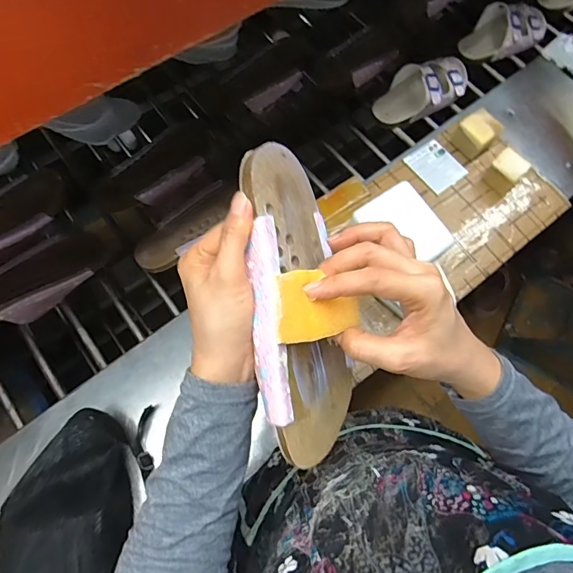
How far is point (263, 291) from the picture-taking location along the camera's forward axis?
29.7 centimetres

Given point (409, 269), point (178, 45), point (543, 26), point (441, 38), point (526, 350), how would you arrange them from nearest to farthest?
point (409, 269) → point (178, 45) → point (543, 26) → point (441, 38) → point (526, 350)

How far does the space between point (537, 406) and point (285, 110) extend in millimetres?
1069

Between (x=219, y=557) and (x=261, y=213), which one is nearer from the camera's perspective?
(x=261, y=213)

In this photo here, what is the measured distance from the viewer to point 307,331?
0.269 m

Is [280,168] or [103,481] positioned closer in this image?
[280,168]

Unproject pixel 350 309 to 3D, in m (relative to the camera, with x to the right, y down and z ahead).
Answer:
(0.044, 0.015, 0.291)

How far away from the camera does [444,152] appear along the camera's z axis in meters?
0.718

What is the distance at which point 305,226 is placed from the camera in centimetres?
33.0

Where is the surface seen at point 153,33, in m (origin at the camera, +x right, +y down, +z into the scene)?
(-0.091, -0.175, 0.295)

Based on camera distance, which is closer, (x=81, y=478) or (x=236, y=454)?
(x=236, y=454)

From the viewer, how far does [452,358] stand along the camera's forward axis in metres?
0.282

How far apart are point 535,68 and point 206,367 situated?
878 mm

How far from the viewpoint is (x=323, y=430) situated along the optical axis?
318 mm

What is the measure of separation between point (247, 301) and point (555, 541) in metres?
0.210

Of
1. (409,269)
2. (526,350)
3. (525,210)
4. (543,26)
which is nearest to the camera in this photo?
(409,269)

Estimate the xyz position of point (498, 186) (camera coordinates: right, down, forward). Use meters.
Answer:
(0.342, -0.161, 0.663)

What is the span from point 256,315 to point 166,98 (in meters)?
0.776

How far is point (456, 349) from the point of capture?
0.928 feet

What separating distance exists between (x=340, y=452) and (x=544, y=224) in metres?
0.525

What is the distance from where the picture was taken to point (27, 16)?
0.240m

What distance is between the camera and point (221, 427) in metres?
0.306

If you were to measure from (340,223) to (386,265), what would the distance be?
36.6 centimetres
